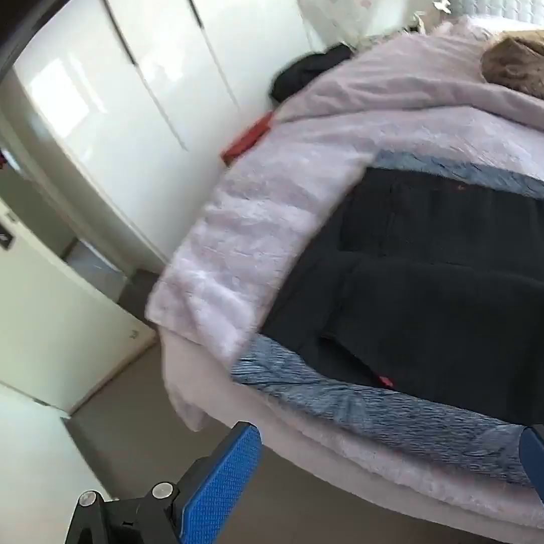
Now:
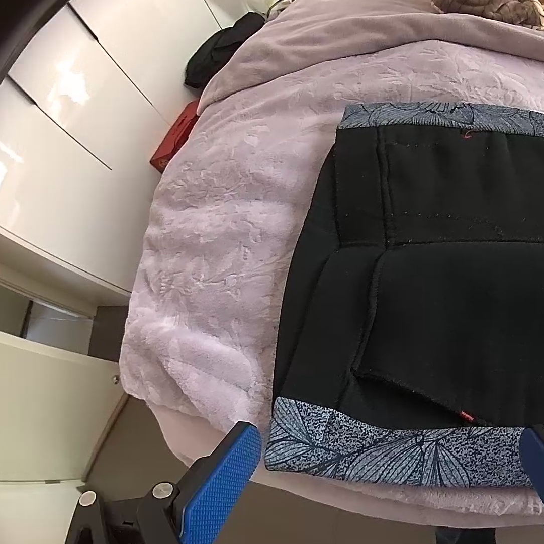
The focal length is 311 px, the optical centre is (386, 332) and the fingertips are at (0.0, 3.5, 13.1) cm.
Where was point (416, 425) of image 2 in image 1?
[347, 379]
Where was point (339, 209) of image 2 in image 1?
[348, 225]
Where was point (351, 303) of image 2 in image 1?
[331, 287]
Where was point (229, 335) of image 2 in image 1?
[242, 291]
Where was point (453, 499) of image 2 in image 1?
[360, 450]
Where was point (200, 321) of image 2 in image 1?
[225, 278]
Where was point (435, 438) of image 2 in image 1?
[356, 389]
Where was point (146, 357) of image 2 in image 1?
[175, 293]
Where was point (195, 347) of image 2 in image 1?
[215, 292]
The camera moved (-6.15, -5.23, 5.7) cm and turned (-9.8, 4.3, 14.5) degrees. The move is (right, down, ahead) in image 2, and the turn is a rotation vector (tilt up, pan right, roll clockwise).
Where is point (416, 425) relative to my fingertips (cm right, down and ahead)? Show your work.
In image 1: (347, 379)
Lens distortion: small
Without the rotation = (347, 379) rotated by (9.8, -4.3, -14.5) degrees = (330, 337)
Disparity in y = 337 − 425 = -88 px
Pixels from centre = 337 − 332 = 5 px
Depth = (focal length × move down − pixels from centre × move ahead) ÷ disparity = (311 × (-5.23) − 5 × 5.7) ÷ (-88) = (-1626.53 − 28.5) ÷ (-88) = -1655.03 ÷ (-88) = 18.8 cm
Right of the camera ≈ 1.9 cm
Down from the camera ≈ 5.8 cm
Offset = (right, down, depth) − fingertips = (1.9, 5.8, 18.8) − (0.0, 3.5, 13.1) = (1.9, 2.3, 5.7) cm
Between the fingers? no
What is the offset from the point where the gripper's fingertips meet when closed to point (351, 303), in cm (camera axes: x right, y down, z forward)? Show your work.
In image 1: (331, 287)
Lens distortion: small
Without the rotation = (331, 287) rotated by (9.8, -4.3, -14.5) degrees = (287, 249)
Disparity in x = 287 − 351 = -64 px
Pixels from centre = 287 − 386 = -99 px
Depth = (focal length × move right − pixels from centre × move ahead) ÷ disparity = (311 × (-6.15) − (-99) × 5.7) ÷ (-64) = (-1912.65 − (-564.3)) ÷ (-64) = -1348.35 ÷ (-64) = 21.1 cm
Right of the camera = (x − centre x) × depth ÷ focal length = (351 − 386) × 21.1 ÷ 311 = -2.4 cm
Down from the camera = (y − centre y) × depth ÷ focal length = (303 − 332) × 21.1 ÷ 311 = -2.0 cm
Offset = (right, down, depth) − fingertips = (-2.4, -2.0, 21.1) − (0.0, 3.5, 13.1) = (-2.4, -5.5, 8.0) cm
Between the fingers? no
